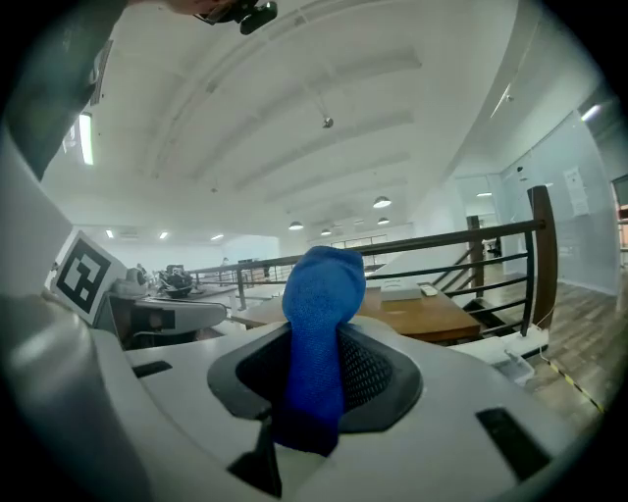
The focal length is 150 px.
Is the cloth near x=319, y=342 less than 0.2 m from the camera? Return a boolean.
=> True
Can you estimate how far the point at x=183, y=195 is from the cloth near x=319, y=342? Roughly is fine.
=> ~5.0 m.
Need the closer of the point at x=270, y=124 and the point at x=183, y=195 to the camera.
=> The point at x=270, y=124.
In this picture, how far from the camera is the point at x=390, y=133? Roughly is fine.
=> ~2.7 m.
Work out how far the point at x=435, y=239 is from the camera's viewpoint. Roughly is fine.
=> ~0.8 m.
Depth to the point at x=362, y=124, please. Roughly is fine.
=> ~2.5 m.
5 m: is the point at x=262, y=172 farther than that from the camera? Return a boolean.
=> False
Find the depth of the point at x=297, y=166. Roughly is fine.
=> ~3.7 m.
